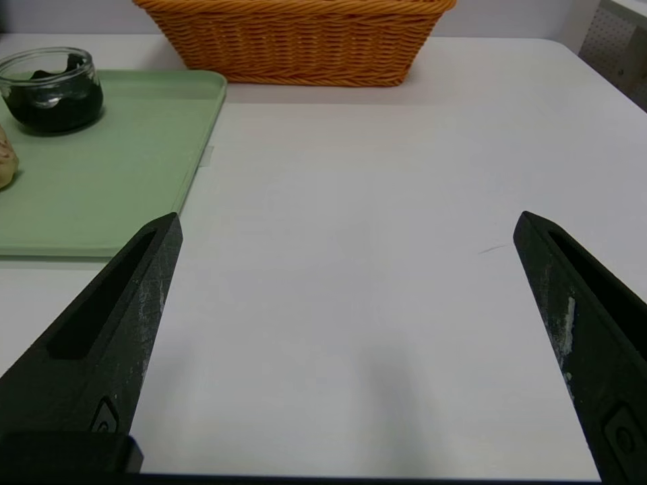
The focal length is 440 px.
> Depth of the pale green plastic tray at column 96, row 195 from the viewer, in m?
around 0.298 metres
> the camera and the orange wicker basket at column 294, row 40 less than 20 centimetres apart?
no
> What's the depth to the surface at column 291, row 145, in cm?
around 36.0 centimetres
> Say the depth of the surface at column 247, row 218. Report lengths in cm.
around 28.9 centimetres
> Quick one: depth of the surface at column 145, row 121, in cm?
around 37.9 centimetres
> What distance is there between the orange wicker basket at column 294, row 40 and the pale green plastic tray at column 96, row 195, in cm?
around 22.9 centimetres
